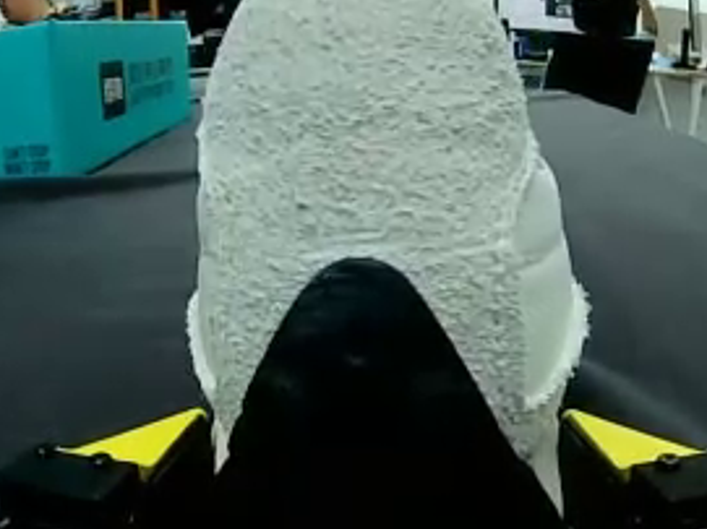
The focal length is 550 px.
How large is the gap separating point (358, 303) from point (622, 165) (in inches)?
17.46

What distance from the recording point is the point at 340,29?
0.256ft

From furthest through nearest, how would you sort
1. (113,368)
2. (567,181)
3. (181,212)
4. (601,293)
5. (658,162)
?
(658,162), (567,181), (181,212), (601,293), (113,368)

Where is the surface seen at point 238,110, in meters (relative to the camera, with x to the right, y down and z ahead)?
(-0.018, -0.023, 0.081)

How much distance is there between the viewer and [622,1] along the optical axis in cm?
174.4

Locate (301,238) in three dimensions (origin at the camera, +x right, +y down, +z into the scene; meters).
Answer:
(-0.008, -0.004, 0.082)

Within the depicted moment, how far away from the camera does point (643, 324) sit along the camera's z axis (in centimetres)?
19.9

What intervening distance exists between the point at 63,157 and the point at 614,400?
1.436 ft

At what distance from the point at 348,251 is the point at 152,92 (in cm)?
60.2

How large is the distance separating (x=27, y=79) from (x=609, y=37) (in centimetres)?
201.6

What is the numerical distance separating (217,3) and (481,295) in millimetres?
2616

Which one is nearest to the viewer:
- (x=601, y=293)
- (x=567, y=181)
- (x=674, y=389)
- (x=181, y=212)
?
(x=674, y=389)

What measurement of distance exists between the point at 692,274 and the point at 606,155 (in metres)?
0.27

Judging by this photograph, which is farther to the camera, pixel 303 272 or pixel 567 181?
pixel 567 181

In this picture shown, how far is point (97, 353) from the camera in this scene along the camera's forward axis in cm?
19.5

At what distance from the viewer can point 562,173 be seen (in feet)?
1.35

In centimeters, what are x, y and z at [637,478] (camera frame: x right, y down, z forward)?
(4.2, 3.4, 7.1)

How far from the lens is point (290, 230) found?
0.269ft

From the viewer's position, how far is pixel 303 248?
0.08 m

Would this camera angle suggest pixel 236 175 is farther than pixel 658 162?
No

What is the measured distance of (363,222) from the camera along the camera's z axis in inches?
3.17

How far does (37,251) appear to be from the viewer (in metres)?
0.29

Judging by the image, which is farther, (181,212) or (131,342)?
(181,212)
